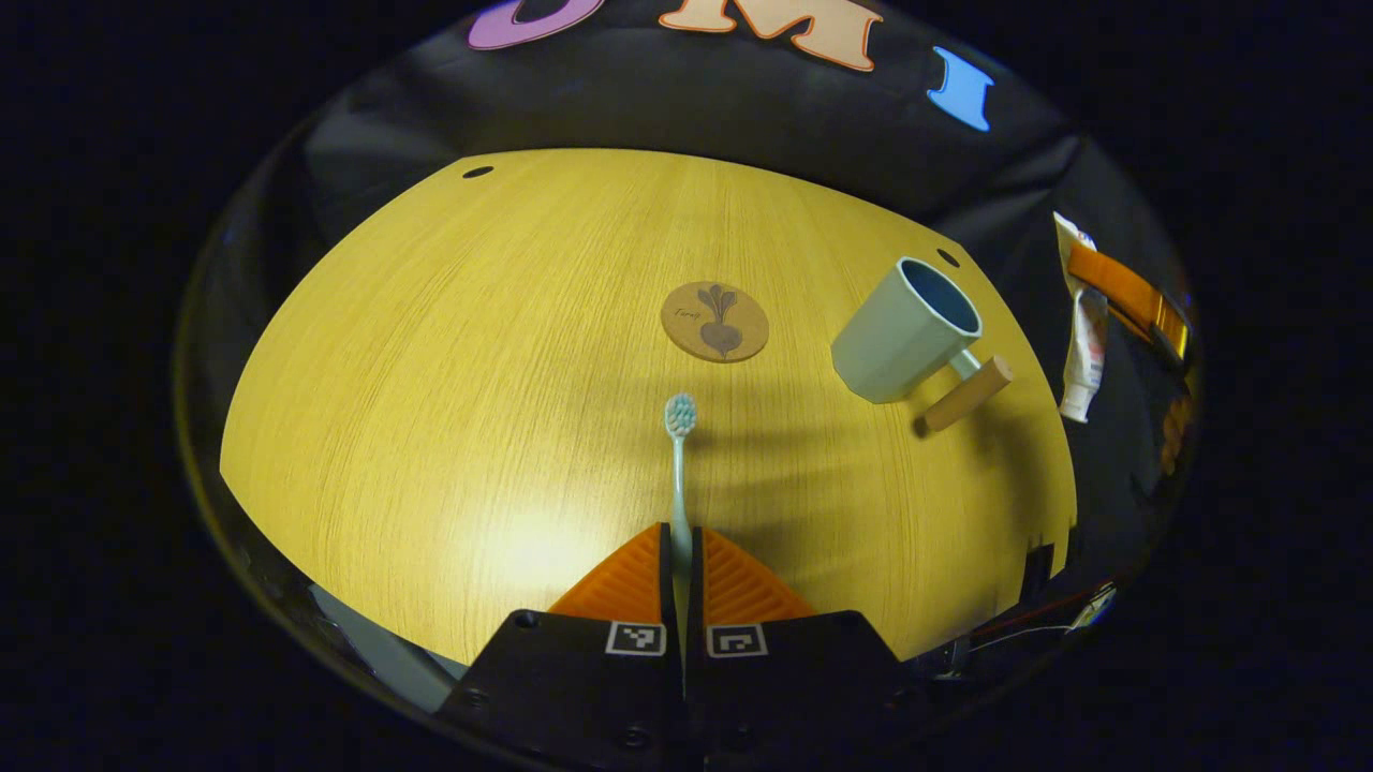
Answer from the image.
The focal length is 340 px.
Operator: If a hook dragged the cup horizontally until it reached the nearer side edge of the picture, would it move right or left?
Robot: Right
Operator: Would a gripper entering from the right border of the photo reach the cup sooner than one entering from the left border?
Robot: Yes
